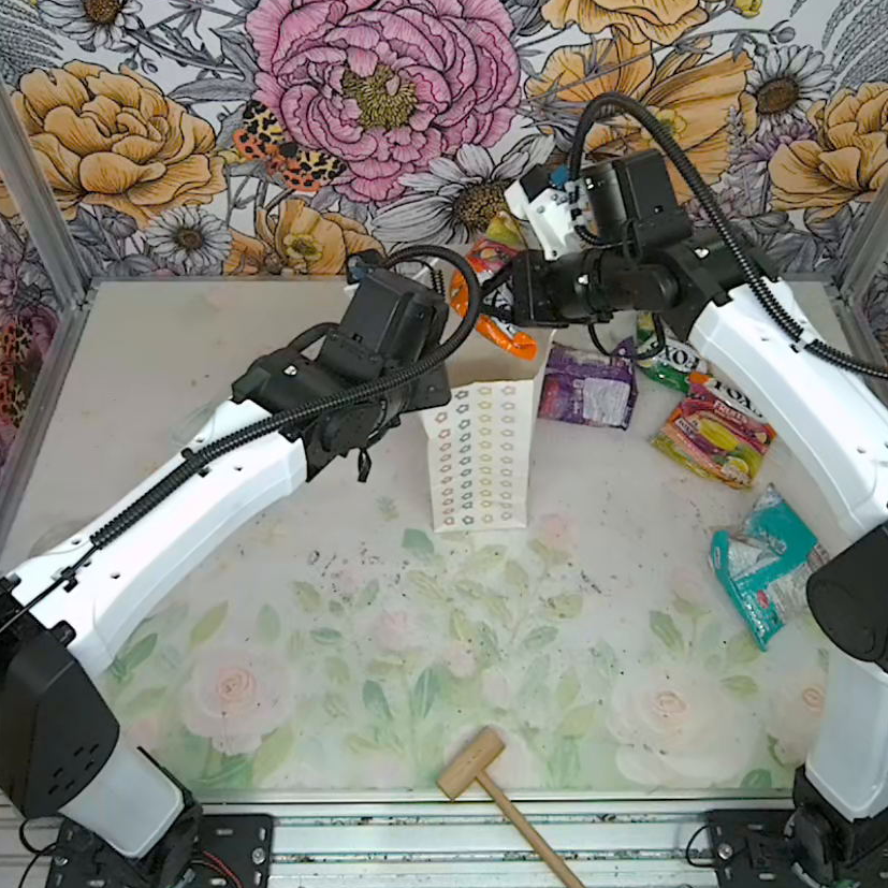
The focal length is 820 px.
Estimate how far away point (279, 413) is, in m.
0.532
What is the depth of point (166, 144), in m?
1.090
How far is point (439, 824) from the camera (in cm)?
78.7
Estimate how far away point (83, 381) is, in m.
1.130
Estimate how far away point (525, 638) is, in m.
0.892
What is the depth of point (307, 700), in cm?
85.1
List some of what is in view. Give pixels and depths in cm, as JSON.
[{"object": "wooden mallet", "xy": [474, 760], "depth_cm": 79.3}]
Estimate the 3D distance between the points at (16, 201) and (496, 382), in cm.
75.2
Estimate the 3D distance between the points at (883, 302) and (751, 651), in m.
0.609
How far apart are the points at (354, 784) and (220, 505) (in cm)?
44.9
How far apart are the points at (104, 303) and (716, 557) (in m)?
0.919
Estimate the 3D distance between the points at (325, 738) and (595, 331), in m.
0.493
